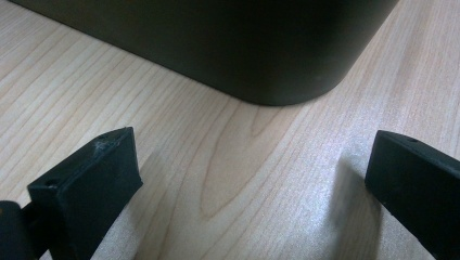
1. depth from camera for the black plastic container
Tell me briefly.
Depth: 7.7 centimeters.
